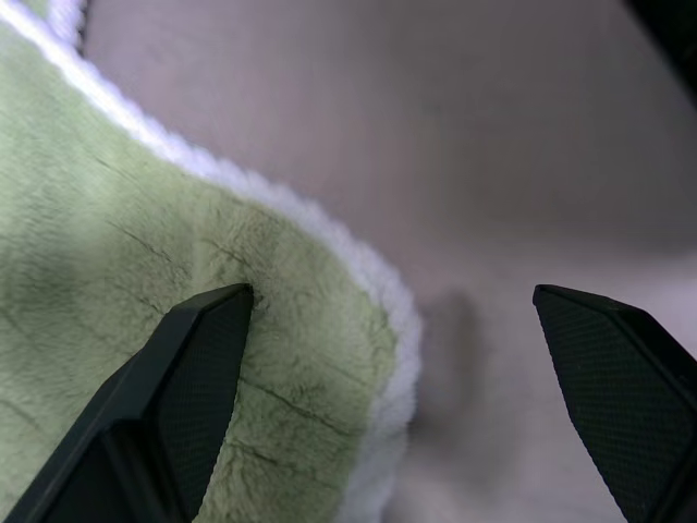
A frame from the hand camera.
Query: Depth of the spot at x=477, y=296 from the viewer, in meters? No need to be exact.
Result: 0.11 meters
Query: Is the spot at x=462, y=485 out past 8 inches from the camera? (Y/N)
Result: N
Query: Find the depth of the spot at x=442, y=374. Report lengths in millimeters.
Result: 103 millimeters
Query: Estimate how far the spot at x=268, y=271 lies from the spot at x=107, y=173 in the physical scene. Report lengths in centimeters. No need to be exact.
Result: 5 centimeters
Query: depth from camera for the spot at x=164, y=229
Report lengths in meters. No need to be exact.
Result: 0.10 meters
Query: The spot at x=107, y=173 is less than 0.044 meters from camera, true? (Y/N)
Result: N
